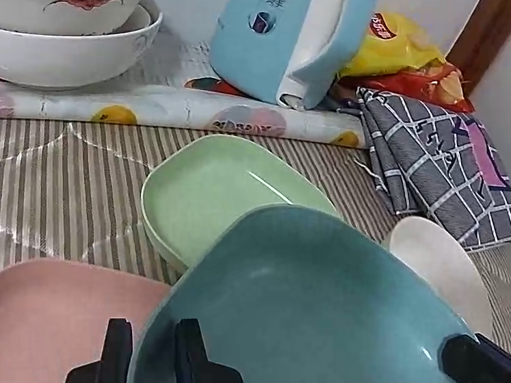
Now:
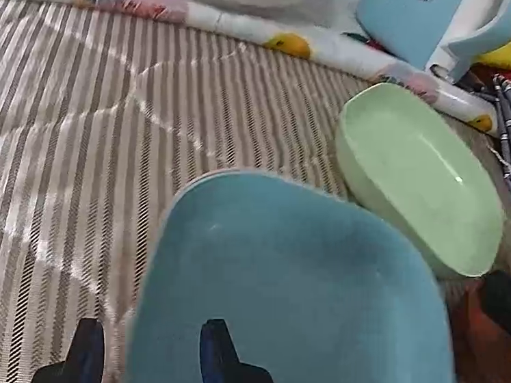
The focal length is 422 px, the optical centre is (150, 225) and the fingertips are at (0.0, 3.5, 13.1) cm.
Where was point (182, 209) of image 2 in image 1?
out of view
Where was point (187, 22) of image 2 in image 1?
[16, 115]
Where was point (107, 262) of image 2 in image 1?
out of view
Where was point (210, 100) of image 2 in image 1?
[30, 190]
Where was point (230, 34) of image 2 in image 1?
[57, 118]
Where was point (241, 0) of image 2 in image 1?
[63, 84]
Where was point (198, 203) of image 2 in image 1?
out of view
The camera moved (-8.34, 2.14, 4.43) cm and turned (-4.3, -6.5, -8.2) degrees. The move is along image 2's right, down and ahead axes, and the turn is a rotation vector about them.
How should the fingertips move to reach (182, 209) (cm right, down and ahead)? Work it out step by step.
In image 1: out of view, so can't triangulate
Estimated depth ≈ 17.4 cm
Right of the camera = (x − centre x) × depth / focal length = (182 − 150) × 17.4 / 422 = 1.3 cm
Down from the camera = (y − centre y) × depth / focal length = (209 − 225) × 17.4 / 422 = -0.7 cm
From the fingertips = (right, down, depth) − fingertips = (1.3, -0.7, 17.4) − (0.0, 3.5, 13.1) = (1.3, -4.2, 4.3) cm
Between the fingers? no
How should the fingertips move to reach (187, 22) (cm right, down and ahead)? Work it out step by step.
In image 1: (16, 115)
Lens distortion: too large to triangulate
Estimated depth ≈ 27.9 cm
Right of the camera ≈ 2.7 cm
Down from the camera ≈ -14.7 cm
From the fingertips = (right, down, depth) − fingertips = (2.7, -14.7, 27.9) − (0.0, 3.5, 13.1) = (2.7, -18.2, 14.8) cm
Between the fingers? no
